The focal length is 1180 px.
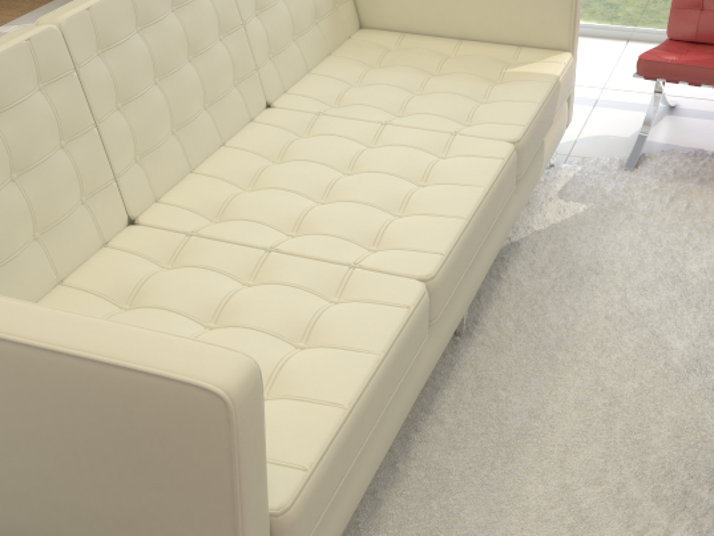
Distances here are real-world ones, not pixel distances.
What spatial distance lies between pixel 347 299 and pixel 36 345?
86 centimetres

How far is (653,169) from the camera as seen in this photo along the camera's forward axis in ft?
13.2

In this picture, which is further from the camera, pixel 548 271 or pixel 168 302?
pixel 548 271

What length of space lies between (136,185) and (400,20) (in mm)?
1508

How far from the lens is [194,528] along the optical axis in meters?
1.78

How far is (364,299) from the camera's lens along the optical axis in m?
2.44

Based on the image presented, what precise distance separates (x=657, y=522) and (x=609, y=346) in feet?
2.14

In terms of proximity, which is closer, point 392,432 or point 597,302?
point 392,432

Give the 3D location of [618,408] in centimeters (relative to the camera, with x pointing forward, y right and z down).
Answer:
(284, 61, 33)

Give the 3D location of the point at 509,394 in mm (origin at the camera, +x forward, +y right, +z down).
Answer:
(2892, 364, 300)

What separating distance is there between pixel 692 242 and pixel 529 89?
66 cm

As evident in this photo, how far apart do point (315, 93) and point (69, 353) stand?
1.88 m

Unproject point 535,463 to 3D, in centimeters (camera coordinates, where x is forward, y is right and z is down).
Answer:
(266, 39, 43)

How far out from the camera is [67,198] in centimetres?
251

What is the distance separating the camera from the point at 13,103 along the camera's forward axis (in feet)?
7.79

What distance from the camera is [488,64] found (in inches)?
145

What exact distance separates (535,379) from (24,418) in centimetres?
148

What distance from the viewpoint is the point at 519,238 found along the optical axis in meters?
3.59

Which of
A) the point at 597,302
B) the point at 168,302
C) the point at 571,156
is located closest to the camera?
the point at 168,302

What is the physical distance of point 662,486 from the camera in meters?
2.60

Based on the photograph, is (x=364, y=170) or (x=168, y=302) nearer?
(x=168, y=302)

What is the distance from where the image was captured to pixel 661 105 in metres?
4.55

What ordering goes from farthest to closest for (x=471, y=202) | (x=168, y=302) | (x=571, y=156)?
(x=571, y=156) > (x=471, y=202) > (x=168, y=302)
